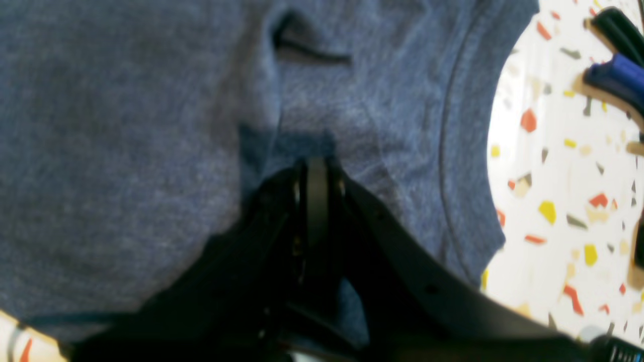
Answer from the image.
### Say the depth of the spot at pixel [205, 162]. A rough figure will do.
Roughly 10 cm.

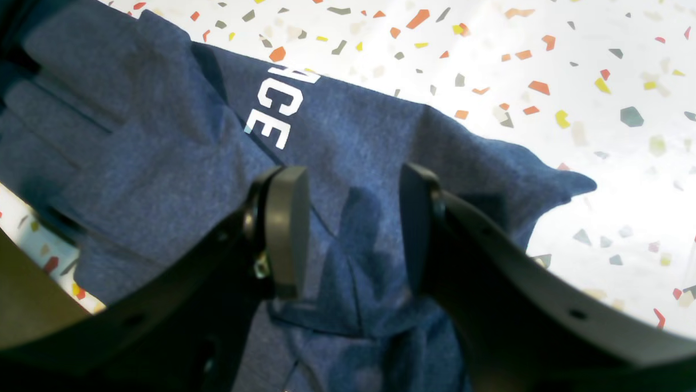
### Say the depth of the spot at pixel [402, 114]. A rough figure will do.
Roughly 20 cm.

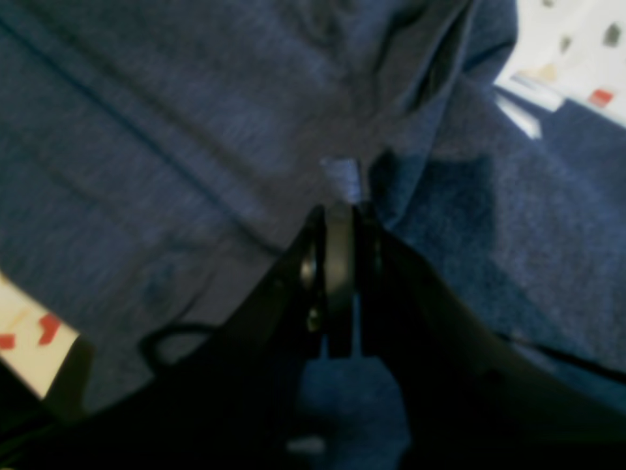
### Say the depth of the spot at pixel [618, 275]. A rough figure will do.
Roughly 12 cm.

